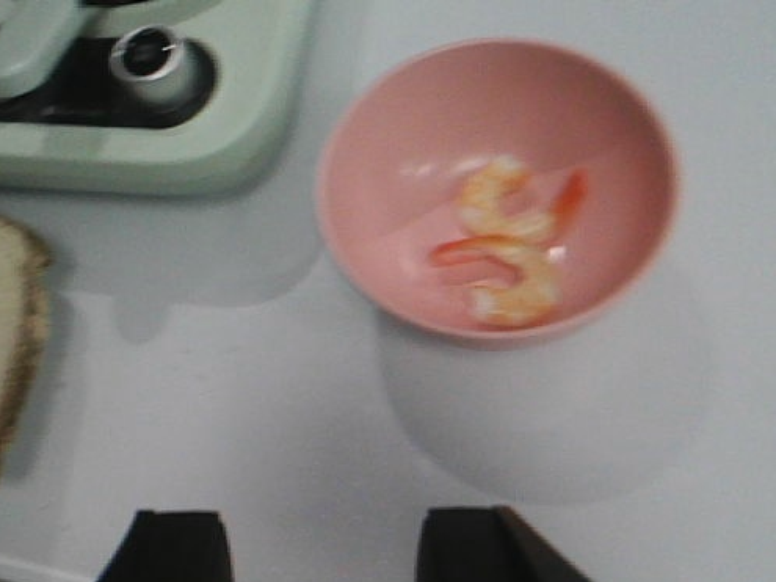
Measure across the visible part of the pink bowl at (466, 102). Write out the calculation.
Physical span ≈ 13.1 cm
Edges: (330, 141), (663, 238)
Span in pixels = √((663 − 330)² + (238 − 141)²) = 347 px
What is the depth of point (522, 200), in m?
0.339
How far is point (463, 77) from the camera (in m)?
0.325
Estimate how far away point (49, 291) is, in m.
0.397
